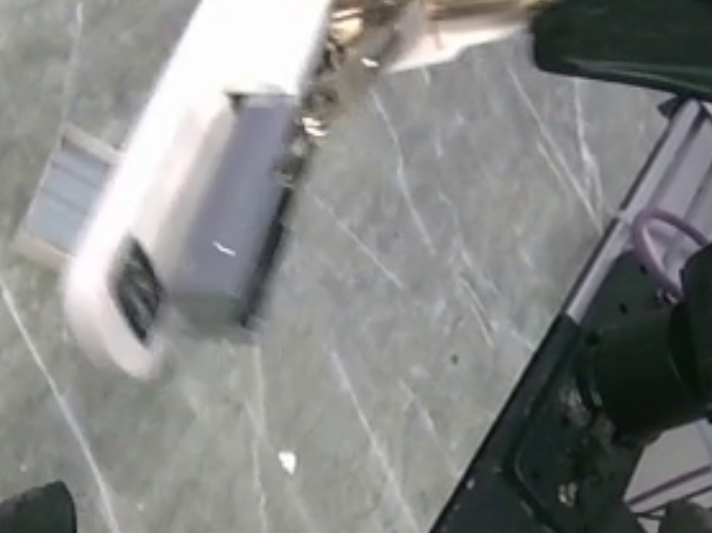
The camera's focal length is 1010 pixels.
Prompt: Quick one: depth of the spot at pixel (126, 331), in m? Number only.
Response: 0.178

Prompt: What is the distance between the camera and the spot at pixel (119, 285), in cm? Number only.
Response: 17.7

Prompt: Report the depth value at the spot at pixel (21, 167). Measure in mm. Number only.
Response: 390

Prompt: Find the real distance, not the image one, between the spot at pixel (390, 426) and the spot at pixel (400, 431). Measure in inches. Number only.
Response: 0.2

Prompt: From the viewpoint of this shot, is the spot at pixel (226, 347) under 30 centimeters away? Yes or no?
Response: no

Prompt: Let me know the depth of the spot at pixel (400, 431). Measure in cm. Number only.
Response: 45.1

